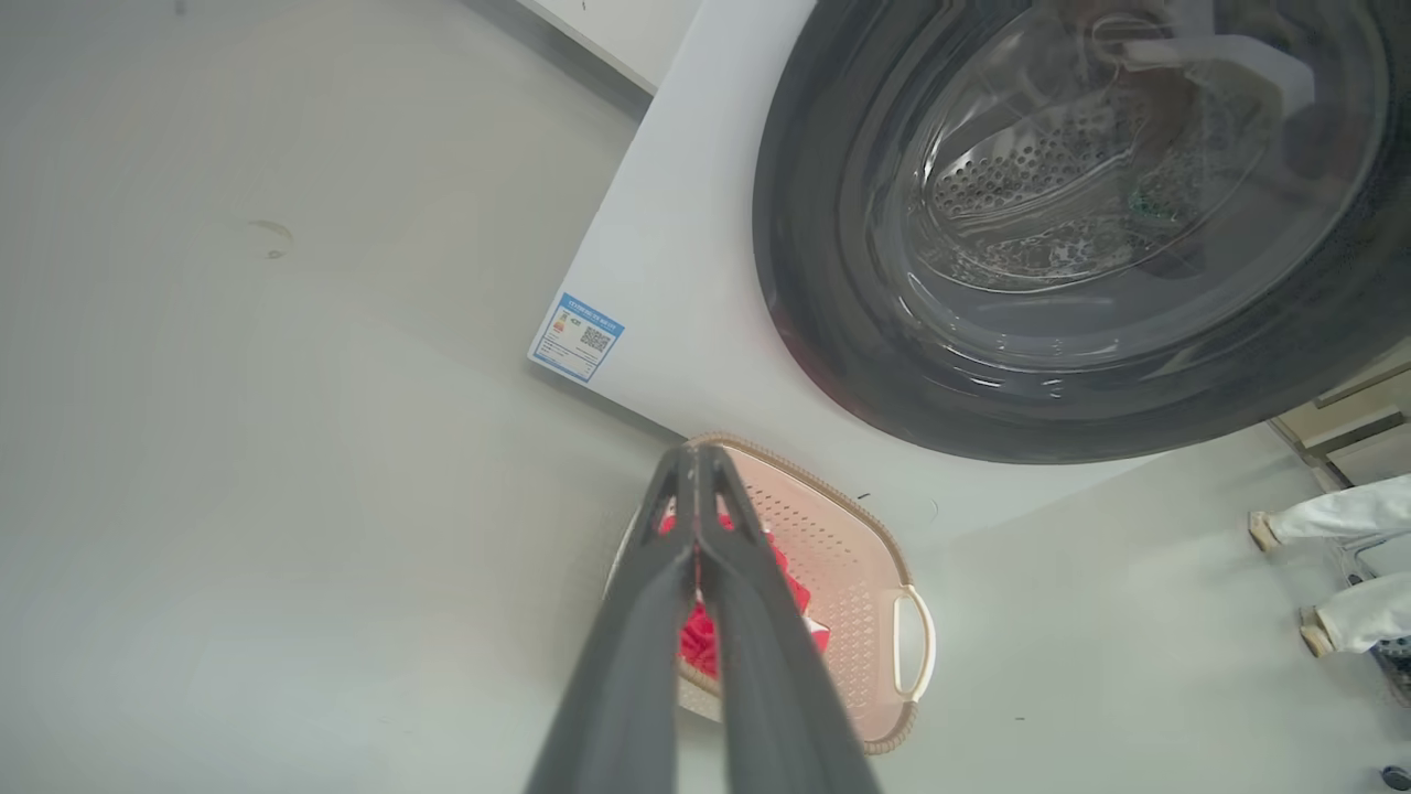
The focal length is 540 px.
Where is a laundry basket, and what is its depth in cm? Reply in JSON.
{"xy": [835, 542], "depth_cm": 63.8}
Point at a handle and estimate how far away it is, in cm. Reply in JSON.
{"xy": [913, 693], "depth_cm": 50.0}
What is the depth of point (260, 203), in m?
0.582
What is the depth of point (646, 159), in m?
0.420
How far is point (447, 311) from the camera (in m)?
0.640
